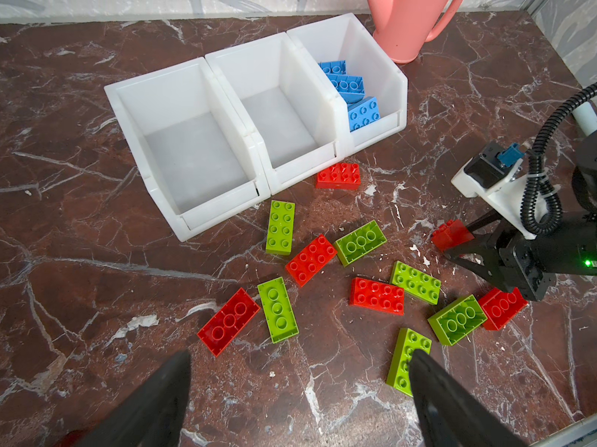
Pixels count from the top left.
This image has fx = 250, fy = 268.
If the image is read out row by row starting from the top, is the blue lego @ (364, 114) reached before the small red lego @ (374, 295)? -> yes
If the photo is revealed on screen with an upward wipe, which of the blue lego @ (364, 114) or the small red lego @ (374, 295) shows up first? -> the small red lego
